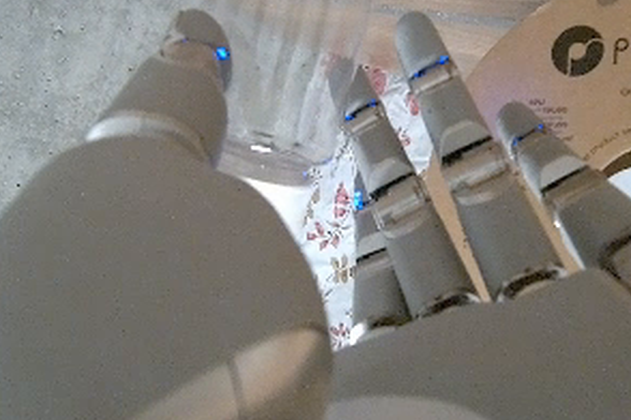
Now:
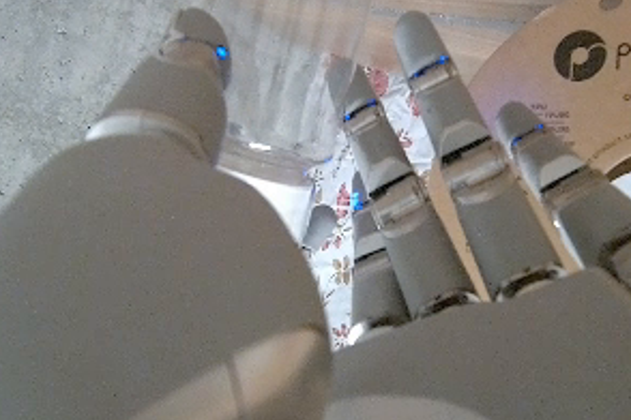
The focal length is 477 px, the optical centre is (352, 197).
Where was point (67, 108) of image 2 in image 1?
[64, 107]
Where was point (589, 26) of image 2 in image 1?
[586, 22]
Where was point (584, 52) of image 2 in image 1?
[582, 47]
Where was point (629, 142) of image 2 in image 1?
[627, 137]
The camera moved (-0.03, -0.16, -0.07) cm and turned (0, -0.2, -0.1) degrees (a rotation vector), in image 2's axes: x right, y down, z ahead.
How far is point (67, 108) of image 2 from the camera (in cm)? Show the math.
Same point in image 1: (64, 107)
Lens distortion: small, but non-square pixels can throw off triangulation
Depth ≈ 72.9 cm
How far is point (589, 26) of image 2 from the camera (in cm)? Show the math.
Same point in image 1: (586, 22)
Lens distortion: small, but non-square pixels can throw off triangulation
Depth ≈ 20.7 cm
